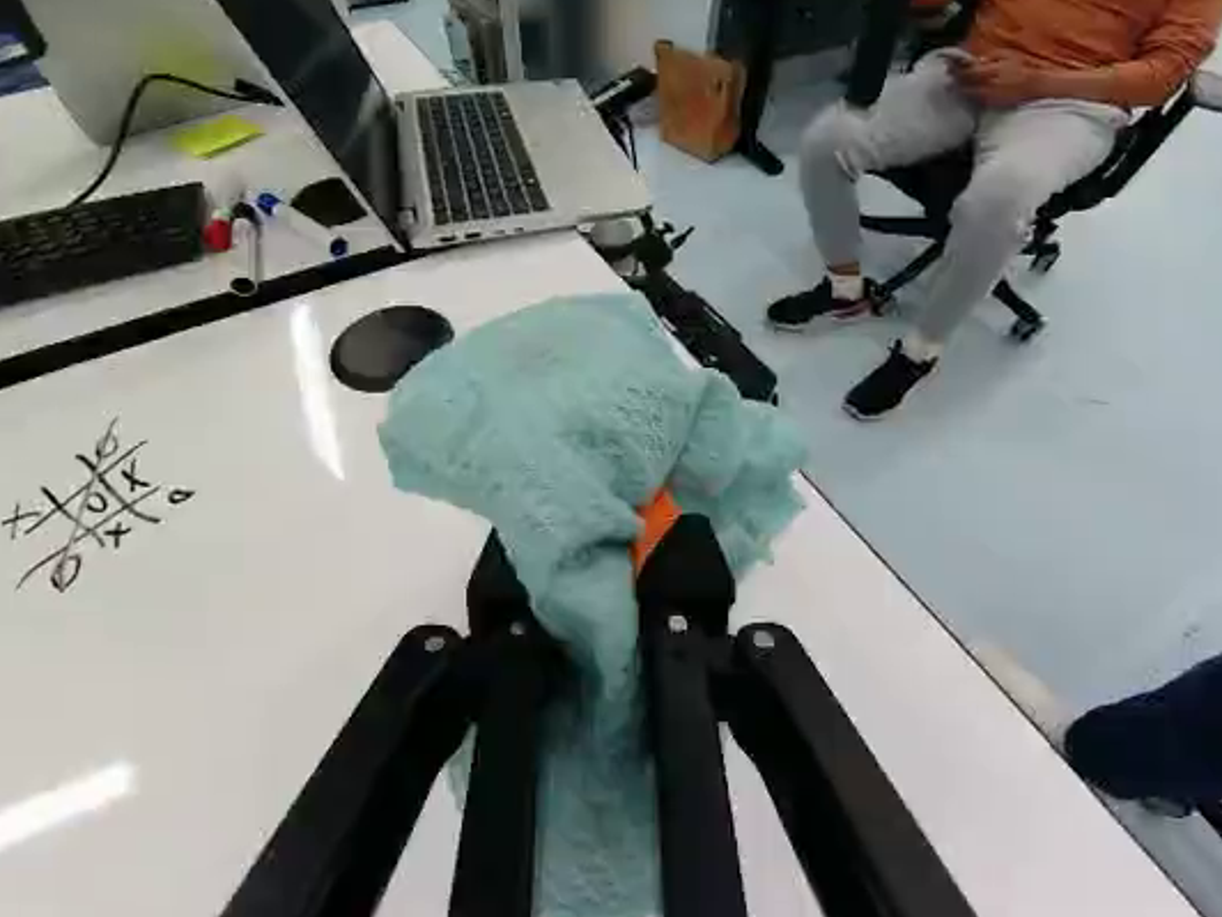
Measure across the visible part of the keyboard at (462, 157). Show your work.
Actual size ≈ 9.6 cm
Opposite edges: (429, 163), (524, 149)
Apparent size = sqrt((524 - 429)^2 + (163 - 149)^2) = 96 px
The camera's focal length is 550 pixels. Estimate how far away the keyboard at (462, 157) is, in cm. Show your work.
Depth = focal length * actual size / apparent size = 550 * 9.6 / 96 = 55.0 cm
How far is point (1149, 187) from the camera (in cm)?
201.8
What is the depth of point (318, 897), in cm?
8.0
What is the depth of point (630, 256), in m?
1.063
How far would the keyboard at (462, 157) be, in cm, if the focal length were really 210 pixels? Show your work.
Depth = focal length * actual size / apparent size = 210 * 9.6 / 96 = 21.0 cm
